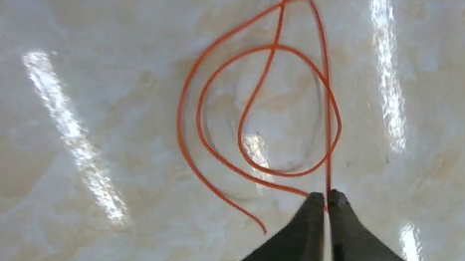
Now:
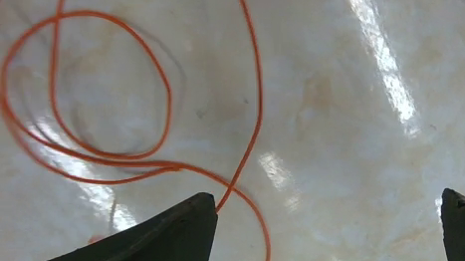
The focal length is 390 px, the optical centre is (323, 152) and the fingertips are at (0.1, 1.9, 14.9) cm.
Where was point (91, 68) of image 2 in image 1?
[279, 108]
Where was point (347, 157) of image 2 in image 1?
[444, 222]
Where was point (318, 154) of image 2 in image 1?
[424, 215]
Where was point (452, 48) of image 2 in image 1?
out of view
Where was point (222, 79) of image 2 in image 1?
[376, 140]
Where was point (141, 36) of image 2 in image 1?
[332, 90]
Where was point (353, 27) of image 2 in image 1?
out of view
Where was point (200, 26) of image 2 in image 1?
[375, 95]
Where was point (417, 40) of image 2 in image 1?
out of view
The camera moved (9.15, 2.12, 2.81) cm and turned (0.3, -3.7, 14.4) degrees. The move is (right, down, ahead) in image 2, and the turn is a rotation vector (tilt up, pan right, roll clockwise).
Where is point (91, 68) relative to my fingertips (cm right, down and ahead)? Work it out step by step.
Match in image 1: (279, 108)
Lens distortion: small
With the camera's turn undone = (279, 108) rotated by (-0.3, 3.7, -14.4) degrees = (295, 119)
Disparity in x = 295 - 91 = 204 px
Pixels from centre = 295 - 323 = -28 px
Depth = (focal length * move right - pixels from centre * move ahead) / disparity = (390 * 9.15 - (-28) * 2.81) / 204 = (3568.5 - (-78.68)) / 204 = 3647.18 / 204 = 17.9 cm
Right of the camera: about -10.8 cm
Down from the camera: about -3.9 cm
From the fingertips = (right, down, depth) - fingertips = (-10.8, -3.9, 17.9) - (0.1, 1.9, 14.9) = (-10.9, -5.8, 3.0) cm
Between the fingers? no
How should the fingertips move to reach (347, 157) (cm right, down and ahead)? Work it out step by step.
Match in image 1: (444, 222)
Lens distortion: small
With the camera's turn undone = (444, 222) rotated by (-0.3, 3.7, -14.4) degrees = (486, 189)
Disparity in x = 486 - 347 = 139 px
Pixels from centre = 486 - 323 = 163 px
Depth = (focal length * move right - pixels from centre * move ahead) / disparity = (390 * 9.15 - 163 * 2.81) / 139 = (3568.5 - 458.03) / 139 = 3110.47 / 139 = 22.4 cm
Right of the camera = (x - centre x) * depth / focal length = (347 - 323) * 22.4 / 390 = 1.4 cm
Down from the camera = (y - centre y) * depth / focal length = (157 - 152) * 22.4 / 390 = 0.3 cm
From the fingertips = (right, down, depth) - fingertips = (1.4, 0.3, 22.4) - (0.1, 1.9, 14.9) = (1.3, -1.6, 7.5) cm
Between the fingers? no
